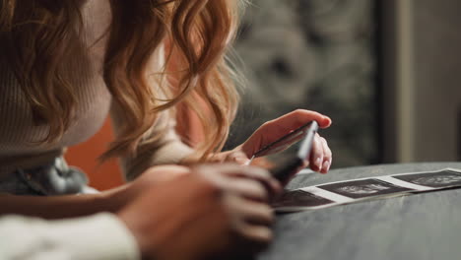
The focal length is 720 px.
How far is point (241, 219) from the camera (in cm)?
66.3
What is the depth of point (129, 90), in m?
1.183
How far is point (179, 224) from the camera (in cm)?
66.6
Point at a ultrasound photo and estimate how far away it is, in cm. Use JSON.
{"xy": [363, 188], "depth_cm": 98.2}
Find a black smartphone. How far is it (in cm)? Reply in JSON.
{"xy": [300, 154], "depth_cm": 76.7}
